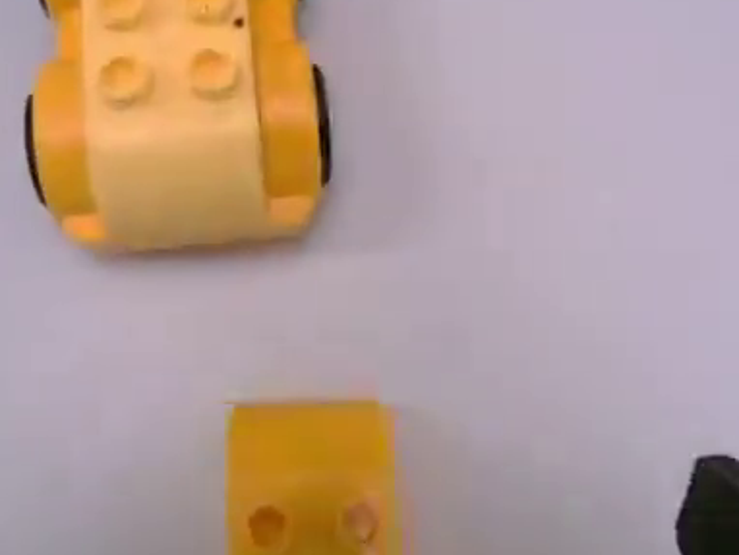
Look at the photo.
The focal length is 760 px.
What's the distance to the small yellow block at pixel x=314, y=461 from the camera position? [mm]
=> 136 mm
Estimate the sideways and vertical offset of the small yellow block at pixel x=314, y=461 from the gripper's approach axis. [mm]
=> left: 2 mm / down: 24 mm
